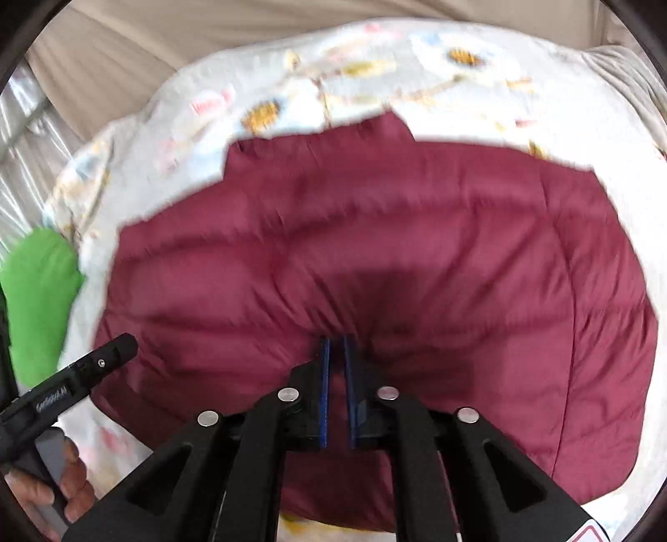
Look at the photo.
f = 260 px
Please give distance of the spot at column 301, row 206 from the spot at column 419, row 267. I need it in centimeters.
8 cm
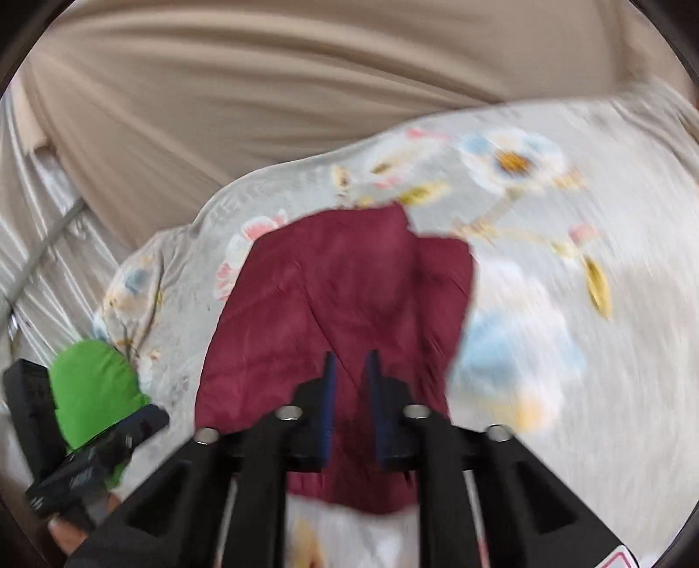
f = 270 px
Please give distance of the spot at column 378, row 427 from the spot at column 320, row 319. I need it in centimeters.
14 cm
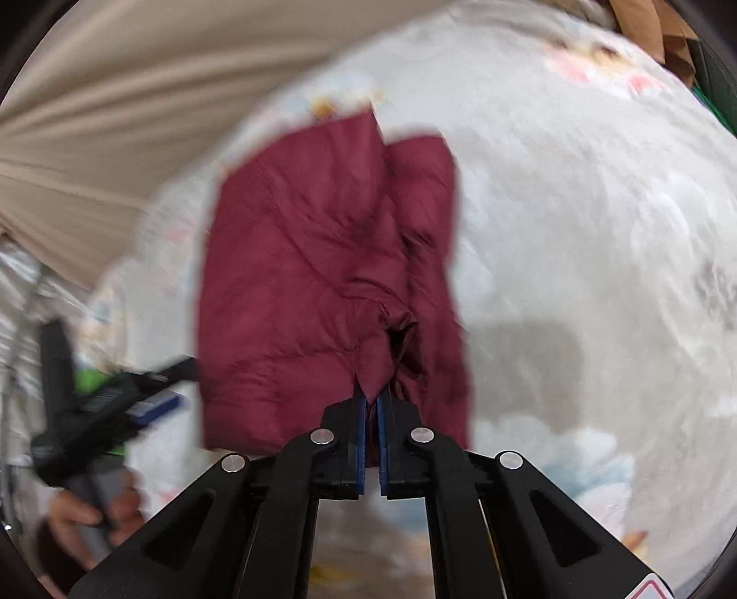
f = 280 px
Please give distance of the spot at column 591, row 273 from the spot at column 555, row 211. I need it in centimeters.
7 cm
